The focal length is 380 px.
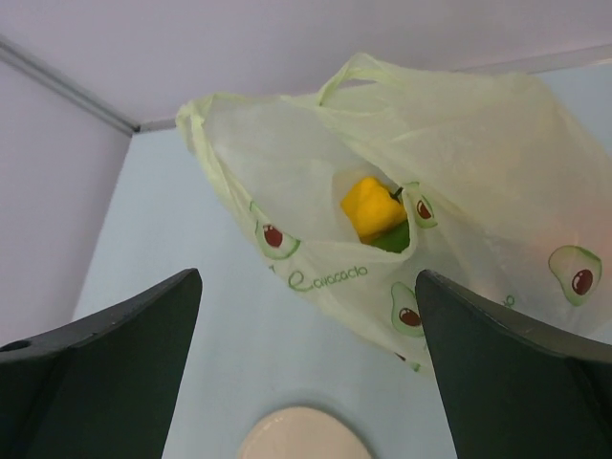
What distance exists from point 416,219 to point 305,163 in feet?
0.440

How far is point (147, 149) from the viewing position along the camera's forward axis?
82.5 centimetres

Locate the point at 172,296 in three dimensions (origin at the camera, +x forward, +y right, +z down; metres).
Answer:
(0.119, -0.042, 0.022)

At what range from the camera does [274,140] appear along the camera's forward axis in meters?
0.411

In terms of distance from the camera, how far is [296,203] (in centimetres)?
40.7

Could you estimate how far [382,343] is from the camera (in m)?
0.337

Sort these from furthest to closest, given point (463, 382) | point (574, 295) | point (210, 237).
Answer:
point (210, 237), point (574, 295), point (463, 382)

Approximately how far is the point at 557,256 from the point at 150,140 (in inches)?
31.24

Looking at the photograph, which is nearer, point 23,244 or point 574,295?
point 574,295

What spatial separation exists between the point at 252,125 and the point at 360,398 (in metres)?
0.342

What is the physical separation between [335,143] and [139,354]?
361 millimetres

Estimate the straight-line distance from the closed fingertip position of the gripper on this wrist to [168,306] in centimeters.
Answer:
5.4

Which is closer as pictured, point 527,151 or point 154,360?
point 154,360

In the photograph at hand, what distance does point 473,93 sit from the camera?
356 millimetres

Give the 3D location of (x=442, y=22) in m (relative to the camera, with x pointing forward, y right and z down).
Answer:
(0.459, 0.169, -0.254)

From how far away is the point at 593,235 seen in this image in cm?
31.3

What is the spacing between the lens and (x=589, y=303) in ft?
1.053

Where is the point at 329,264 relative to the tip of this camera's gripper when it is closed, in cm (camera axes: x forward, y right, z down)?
(19.6, 2.3, 1.7)

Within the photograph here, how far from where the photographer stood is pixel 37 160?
29.17 inches

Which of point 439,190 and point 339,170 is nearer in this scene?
point 439,190

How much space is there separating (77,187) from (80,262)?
0.164 metres

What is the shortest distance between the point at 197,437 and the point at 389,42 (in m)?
0.620

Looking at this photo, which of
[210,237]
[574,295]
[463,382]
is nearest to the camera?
[463,382]

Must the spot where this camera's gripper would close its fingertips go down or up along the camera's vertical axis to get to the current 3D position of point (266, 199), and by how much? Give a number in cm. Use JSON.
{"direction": "up", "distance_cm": 4.7}

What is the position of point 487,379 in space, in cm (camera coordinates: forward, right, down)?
(8.9, 4.4, 3.7)

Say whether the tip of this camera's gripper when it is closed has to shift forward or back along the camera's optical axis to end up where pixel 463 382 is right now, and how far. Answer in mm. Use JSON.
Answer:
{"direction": "back", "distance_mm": 47}

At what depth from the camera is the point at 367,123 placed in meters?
0.363
